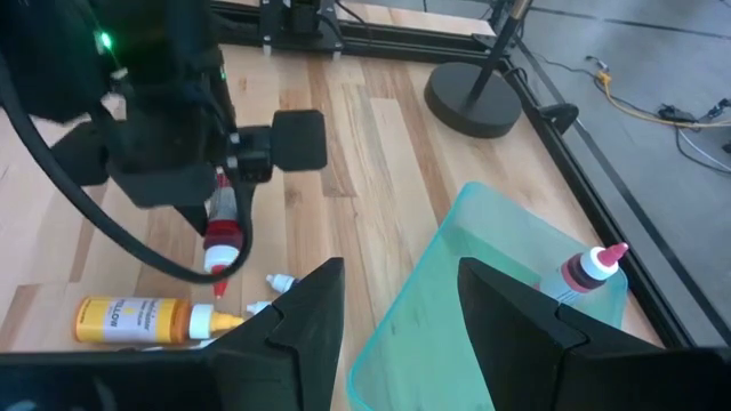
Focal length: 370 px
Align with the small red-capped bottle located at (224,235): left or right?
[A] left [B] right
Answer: [A] left
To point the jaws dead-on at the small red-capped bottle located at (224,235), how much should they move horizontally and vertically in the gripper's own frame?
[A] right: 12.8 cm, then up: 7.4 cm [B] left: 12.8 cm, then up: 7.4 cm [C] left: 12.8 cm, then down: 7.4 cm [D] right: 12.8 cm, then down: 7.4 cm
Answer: [C] left: 12.8 cm, then down: 7.4 cm
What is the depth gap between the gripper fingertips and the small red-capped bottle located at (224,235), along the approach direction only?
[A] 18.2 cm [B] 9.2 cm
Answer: [A] 18.2 cm
